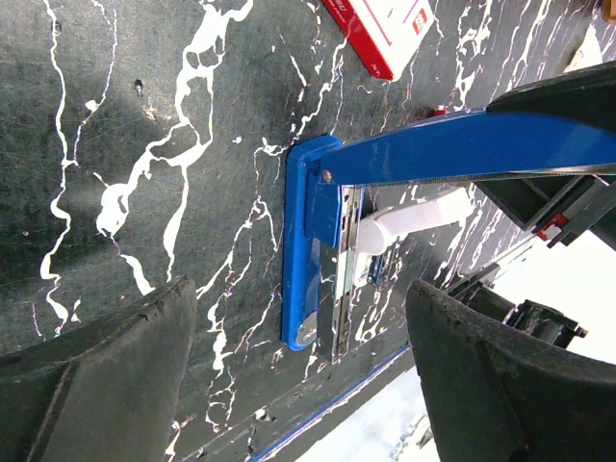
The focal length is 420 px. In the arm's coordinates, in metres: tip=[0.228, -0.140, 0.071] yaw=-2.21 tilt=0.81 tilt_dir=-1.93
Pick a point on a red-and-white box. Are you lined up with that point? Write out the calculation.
Red-and-white box: at (386, 26)
Where the gripper would land if lowered vertically: (204, 215)
Error right in the picture ≈ 0.098 m
Error up in the picture ≈ 0.064 m
Picture right, in the arm's axes = (cos(yaw), sin(yaw)) = (cos(-2.21), sin(-2.21)) = (-0.597, -0.803)
Picture up, in the arm's axes = (-sin(yaw), cos(yaw)) = (0.803, -0.597)
Move = error right · picture right + error up · picture up = 0.098 · (-0.597, -0.803) + 0.064 · (0.803, -0.597) = (-0.007, -0.117) m
New position = tip + move = (0.228, -0.140) + (-0.007, -0.117) = (0.221, -0.257) m
Distance to move = √((-0.007)² + (-0.117)²) = 0.117 m
Lined up (within 0.02 m)? 0.117 ≥ 0.02, so no
